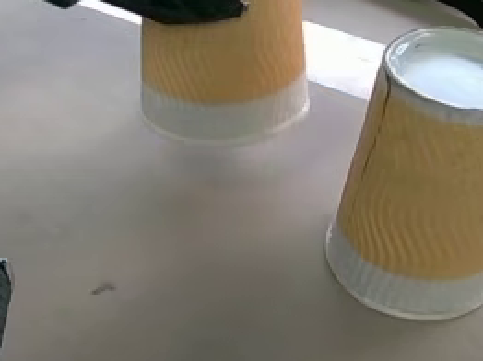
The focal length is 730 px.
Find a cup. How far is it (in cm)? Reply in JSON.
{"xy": [421, 227], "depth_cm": 24.8}
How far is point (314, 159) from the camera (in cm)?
32.6
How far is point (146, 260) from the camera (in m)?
0.28
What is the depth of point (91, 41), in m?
0.41
